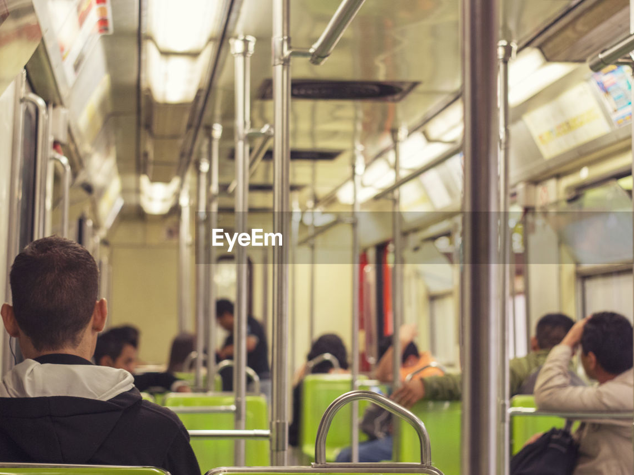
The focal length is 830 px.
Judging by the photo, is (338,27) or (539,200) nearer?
(338,27)

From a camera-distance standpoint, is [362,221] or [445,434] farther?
[362,221]

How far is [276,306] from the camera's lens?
7.81 feet

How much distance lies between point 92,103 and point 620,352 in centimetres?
323

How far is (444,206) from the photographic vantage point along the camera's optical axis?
7338 millimetres

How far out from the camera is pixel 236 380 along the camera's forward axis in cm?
339

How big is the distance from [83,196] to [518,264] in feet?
11.4

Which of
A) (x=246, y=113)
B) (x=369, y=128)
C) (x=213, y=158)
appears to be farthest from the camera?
(x=369, y=128)

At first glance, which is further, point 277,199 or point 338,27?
point 277,199

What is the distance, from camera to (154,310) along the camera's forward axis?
11968 millimetres

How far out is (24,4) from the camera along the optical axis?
2.28 metres

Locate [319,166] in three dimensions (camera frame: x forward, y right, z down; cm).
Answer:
(715, 2, -61)

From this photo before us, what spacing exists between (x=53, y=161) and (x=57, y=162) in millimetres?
573

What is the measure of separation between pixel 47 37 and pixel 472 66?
235 centimetres

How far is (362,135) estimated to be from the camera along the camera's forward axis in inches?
238

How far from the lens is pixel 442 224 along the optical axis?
7.68 metres

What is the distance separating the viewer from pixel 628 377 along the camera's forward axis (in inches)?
120

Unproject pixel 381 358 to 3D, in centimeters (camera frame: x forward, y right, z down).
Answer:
(667, 51, 97)

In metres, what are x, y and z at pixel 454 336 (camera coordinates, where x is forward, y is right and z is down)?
(8.07, 1.33, 0.96)

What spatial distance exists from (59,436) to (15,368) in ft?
0.57

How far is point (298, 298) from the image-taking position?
11013 millimetres

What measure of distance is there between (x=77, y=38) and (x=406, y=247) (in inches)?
218

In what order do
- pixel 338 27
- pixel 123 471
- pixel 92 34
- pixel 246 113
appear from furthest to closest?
pixel 92 34 → pixel 246 113 → pixel 338 27 → pixel 123 471
